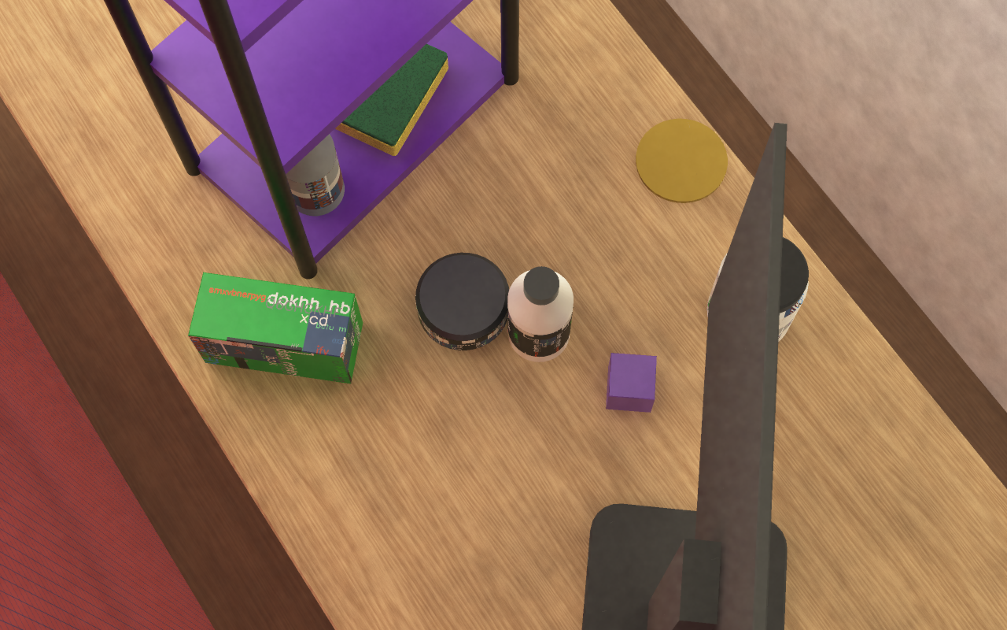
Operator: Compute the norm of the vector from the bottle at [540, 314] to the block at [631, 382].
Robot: 0.11 m
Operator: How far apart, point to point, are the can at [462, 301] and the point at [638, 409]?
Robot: 0.18 m
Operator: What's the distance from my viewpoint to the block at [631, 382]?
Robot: 1.27 m
